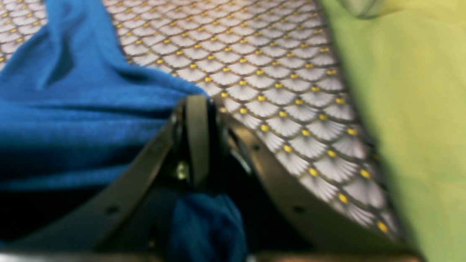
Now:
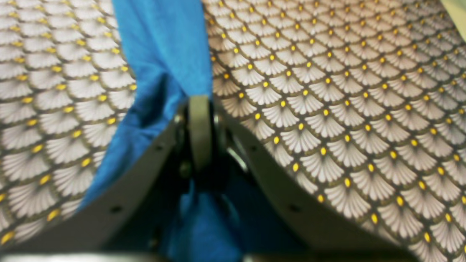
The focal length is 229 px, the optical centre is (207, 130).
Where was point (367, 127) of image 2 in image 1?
[195, 46]
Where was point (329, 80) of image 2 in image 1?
[173, 25]
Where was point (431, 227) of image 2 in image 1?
[227, 89]
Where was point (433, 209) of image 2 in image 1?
[231, 80]
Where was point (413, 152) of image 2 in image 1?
[225, 53]
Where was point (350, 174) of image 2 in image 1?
[178, 72]
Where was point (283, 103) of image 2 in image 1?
[138, 42]
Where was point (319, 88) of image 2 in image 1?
[166, 30]
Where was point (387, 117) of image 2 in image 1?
[211, 38]
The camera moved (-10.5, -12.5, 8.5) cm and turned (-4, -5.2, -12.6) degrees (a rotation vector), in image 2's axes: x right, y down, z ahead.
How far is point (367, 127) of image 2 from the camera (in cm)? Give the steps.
Match in image 1: (195, 46)
Lens distortion: small
Corrected for the turn = (195, 46) rotated by (4, 5.2, 12.6) degrees = (237, 29)
Parallax in x = 237 - 367 = -130 px
Pixels from centre = 237 - 207 = 30 px
Depth = (focal length · move right - pixels from centre · move ahead) / parallax = (229 · (-10.5) - 30 · 8.5) / (-130) = (-2404.5 - 255) / (-130) = -2659.5 / (-130) = 20.5 cm
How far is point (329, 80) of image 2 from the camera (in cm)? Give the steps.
Match in image 1: (173, 25)
Lens distortion: small
Corrected for the turn = (173, 25) rotated by (4, 5.2, 12.6) degrees = (219, 3)
Parallax in x = 219 - 329 = -110 px
Pixels from centre = 219 - 207 = 12 px
Depth = (focal length · move right - pixels from centre · move ahead) / parallax = (229 · (-10.5) - 12 · 8.5) / (-110) = (-2404.5 - 102) / (-110) = -2506.5 / (-110) = 22.8 cm
